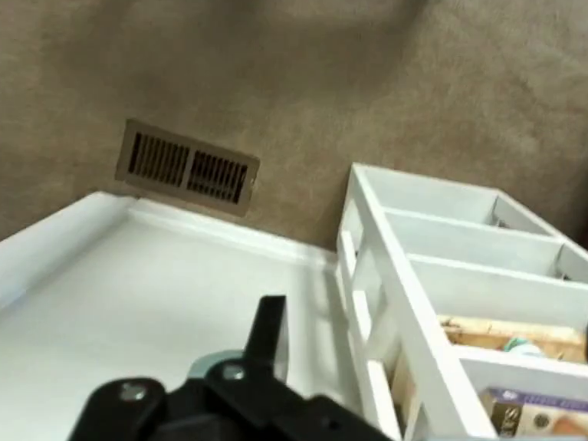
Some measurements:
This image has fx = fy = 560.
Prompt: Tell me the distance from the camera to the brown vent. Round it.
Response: about 1.19 metres

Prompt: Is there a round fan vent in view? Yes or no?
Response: no

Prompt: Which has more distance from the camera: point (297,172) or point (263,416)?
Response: point (297,172)

